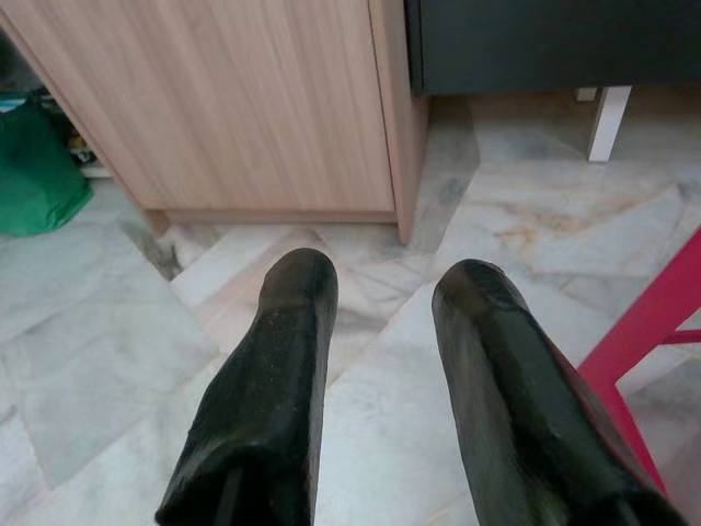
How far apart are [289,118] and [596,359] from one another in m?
0.56

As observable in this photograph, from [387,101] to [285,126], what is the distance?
0.577ft

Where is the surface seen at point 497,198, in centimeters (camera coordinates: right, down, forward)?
(30.6, -13.1, 92.5)

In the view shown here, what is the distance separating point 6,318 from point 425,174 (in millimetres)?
961

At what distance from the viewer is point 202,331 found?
825 mm

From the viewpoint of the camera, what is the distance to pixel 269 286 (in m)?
0.09

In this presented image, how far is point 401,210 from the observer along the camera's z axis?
80.8 cm

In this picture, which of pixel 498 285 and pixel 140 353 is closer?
pixel 498 285

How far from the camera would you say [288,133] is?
733mm

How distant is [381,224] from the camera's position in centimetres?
93.2

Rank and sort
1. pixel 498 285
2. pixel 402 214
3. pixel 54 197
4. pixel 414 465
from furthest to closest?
pixel 54 197 > pixel 402 214 > pixel 414 465 > pixel 498 285

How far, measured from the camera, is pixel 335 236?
93.2 centimetres

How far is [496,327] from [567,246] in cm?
83.7

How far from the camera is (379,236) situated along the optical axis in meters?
0.91

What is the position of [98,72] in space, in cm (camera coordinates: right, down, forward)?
(-41.2, -30.7, 71.7)

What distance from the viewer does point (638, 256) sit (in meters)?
0.78

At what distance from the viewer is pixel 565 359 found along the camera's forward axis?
0.219ft

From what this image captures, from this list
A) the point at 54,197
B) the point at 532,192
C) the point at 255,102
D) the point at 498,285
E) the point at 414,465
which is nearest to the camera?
the point at 498,285

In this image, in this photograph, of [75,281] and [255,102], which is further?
[75,281]

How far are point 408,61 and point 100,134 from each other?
1.900 feet

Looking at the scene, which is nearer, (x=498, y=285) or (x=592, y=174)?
(x=498, y=285)

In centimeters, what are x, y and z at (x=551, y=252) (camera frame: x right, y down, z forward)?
(36.9, -1.7, 81.4)

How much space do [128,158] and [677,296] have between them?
886 mm
